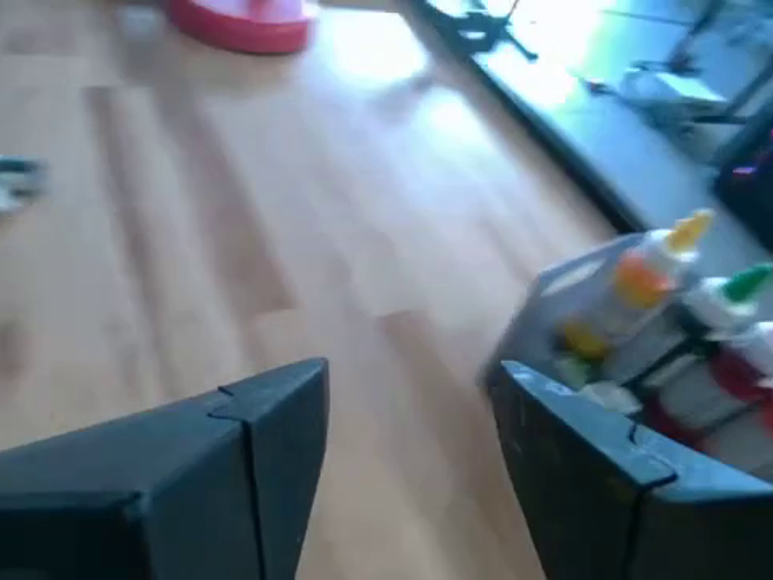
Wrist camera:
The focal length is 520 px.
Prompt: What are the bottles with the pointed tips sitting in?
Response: A grey bin

Prompt: In the approach direction, what's the distance between the fingertips and the tub at [682, 355]? A rough figure will do.
Response: 18 cm

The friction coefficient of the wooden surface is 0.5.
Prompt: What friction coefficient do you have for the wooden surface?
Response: 0.5

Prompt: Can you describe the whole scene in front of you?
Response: Your two dark gripper fingers reach in from the bottom of the view over a light wooden surface. On the right is a grey bin holding bottles with coloured tips, including a yellow one and a green one. A round red object sits at the top, and beyond the edge of the wood is a grey area with some dark equipment, all rather blurred.

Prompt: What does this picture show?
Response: A blurry view past two dark gripper fingers shows a wooden surface with a grey bin of bottles on the right and a round red object at the top.

